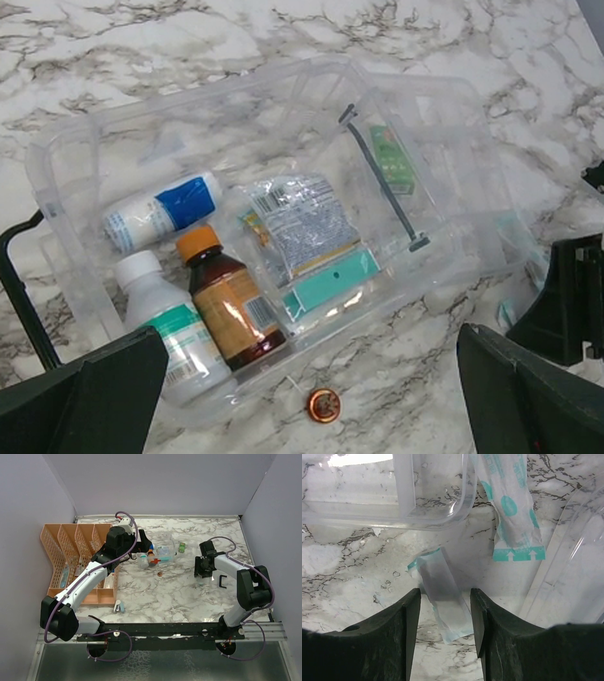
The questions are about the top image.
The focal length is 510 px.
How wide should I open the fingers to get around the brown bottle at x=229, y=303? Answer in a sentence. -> The span of the brown bottle at x=229, y=303 from edge to edge is 4.1 cm.
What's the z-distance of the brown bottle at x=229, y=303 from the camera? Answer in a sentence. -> Seen from the camera, the brown bottle at x=229, y=303 lies at a depth of 33.6 cm.
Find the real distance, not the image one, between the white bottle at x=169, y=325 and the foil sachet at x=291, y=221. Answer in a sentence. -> A straight line from the white bottle at x=169, y=325 to the foil sachet at x=291, y=221 would be 11.4 cm long.
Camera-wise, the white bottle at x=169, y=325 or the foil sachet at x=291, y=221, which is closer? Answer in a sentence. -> Depth-wise, of the white bottle at x=169, y=325 and the foil sachet at x=291, y=221, the nearer is the white bottle.
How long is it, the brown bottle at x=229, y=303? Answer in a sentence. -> The actual length of the brown bottle at x=229, y=303 is close to 9.9 cm.
